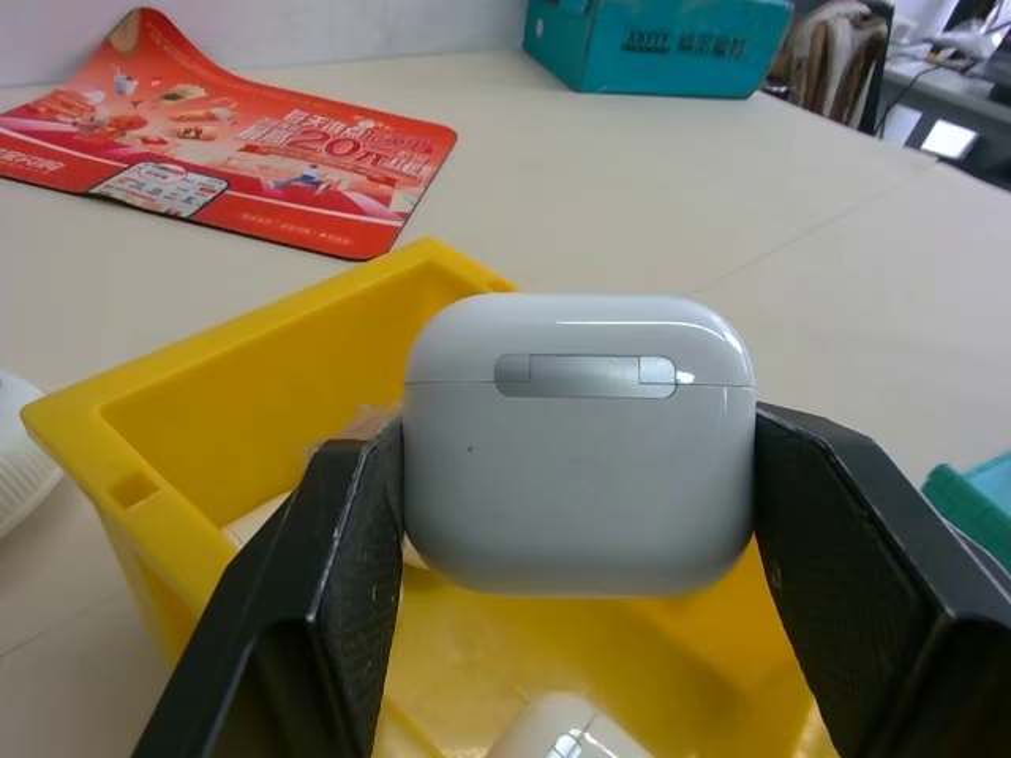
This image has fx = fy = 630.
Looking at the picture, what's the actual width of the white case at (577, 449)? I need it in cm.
5.1 cm.
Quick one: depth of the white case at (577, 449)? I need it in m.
0.088 m.
